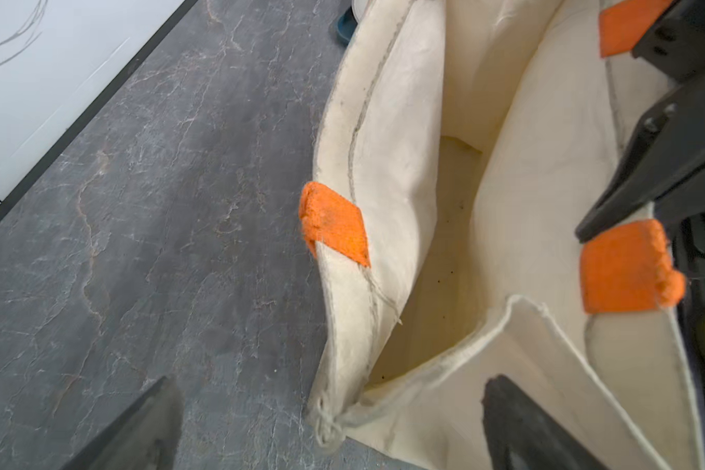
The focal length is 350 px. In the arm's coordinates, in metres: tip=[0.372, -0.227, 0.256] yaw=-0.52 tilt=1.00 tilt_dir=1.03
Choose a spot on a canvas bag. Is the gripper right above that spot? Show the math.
Canvas bag: at (492, 72)
Where the gripper would land: (333, 391)
Error right in the image ≈ 0.145 m
Error up in the image ≈ 0.238 m
Image right, in the arm's axes = (cos(yaw), sin(yaw)) = (cos(-0.52), sin(-0.52)) = (0.868, -0.497)
Image up, in the arm's axes = (-sin(yaw), cos(yaw)) = (0.497, 0.868)
Move = error right · image right + error up · image up = 0.145 · (0.868, -0.497) + 0.238 · (0.497, 0.868) = (0.244, 0.135) m
Goal = tip + move = (0.372, -0.227) + (0.244, 0.135) = (0.616, -0.092) m
Distance to move = √(0.244² + 0.135²) = 0.279 m
Lined up (within 0.02 m)? 0.279 ≥ 0.02, so no
